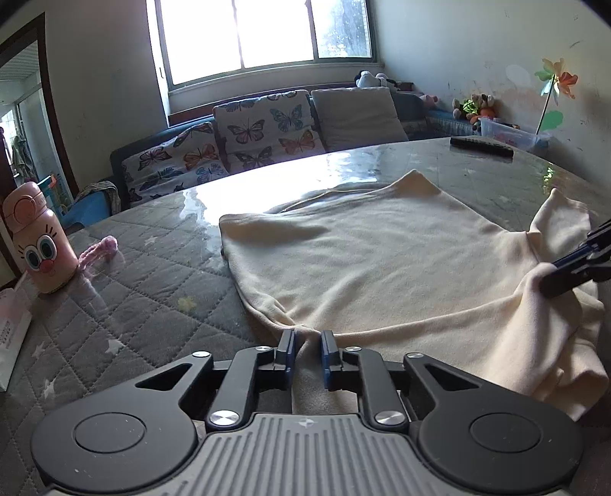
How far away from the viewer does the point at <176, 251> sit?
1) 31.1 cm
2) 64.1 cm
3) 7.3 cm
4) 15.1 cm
1

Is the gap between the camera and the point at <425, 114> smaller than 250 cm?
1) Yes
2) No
1

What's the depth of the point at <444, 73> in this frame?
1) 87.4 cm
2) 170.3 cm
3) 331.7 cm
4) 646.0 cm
2

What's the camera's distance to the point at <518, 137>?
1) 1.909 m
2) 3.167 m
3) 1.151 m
3

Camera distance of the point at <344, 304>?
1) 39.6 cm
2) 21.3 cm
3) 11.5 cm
2

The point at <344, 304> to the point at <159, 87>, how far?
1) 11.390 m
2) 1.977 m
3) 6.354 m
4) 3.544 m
2

